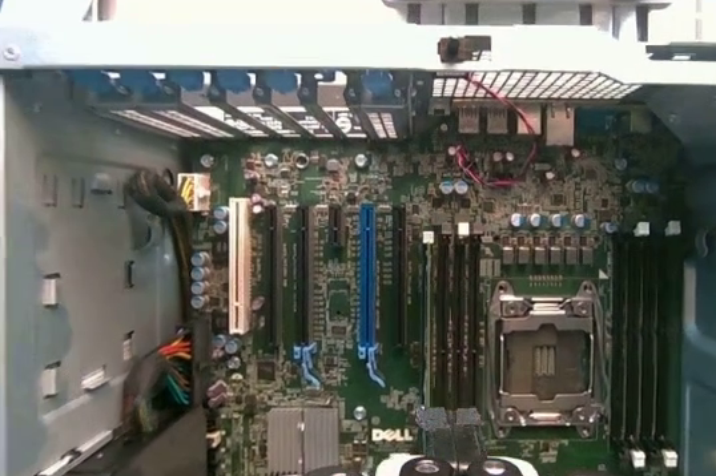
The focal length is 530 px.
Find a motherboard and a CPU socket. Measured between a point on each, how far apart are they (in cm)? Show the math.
Motherboard: pixel (477, 262), depth: about 34.0 cm
CPU socket: pixel (542, 338), depth: about 34.1 cm
Difference in the image plane: about 6.6 cm
Depth difference = 34.1 - 34.0 = 0.1 cm
Total distance = sqrt(difference in the image plane^2 + depth difference^2) = sqrt(6.6^2 + 0.1^2) = 6.6 cm
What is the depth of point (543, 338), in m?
0.341
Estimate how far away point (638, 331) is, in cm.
34.3
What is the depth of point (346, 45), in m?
0.192
